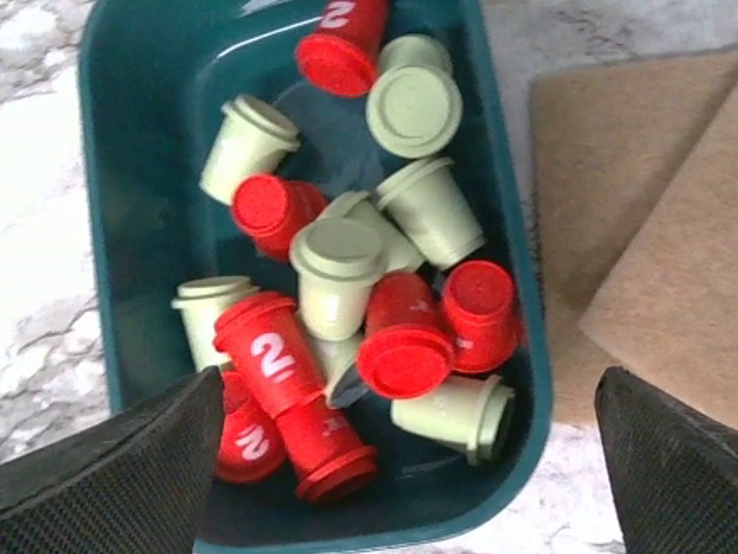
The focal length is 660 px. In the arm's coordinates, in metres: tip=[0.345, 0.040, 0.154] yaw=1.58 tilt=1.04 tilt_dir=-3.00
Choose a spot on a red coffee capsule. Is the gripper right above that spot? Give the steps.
Red coffee capsule: pixel (406, 349)
Where the gripper would land: (471, 397)
Error right in the image: about -0.019 m
Error up in the image: about 0.017 m
Image right, in the arm's axes = (cos(yaw), sin(yaw)) = (cos(1.58), sin(1.58)) = (-0.009, 1.000)
Image up, in the arm's axes = (-sin(yaw), cos(yaw)) = (-1.000, -0.009)
Move = error right * image right + error up * image up = -0.019 * (-0.009, 1.000) + 0.017 * (-1.000, -0.009) = (-0.017, -0.019) m
Goal = tip + move = (0.345, 0.040) + (-0.017, -0.019) = (0.328, 0.021) m
Distance to move = sqrt((-0.017)^2 + (-0.019)^2) = 0.025 m
Lined up (within 0.02 m)? 0.025 >= 0.02, so no
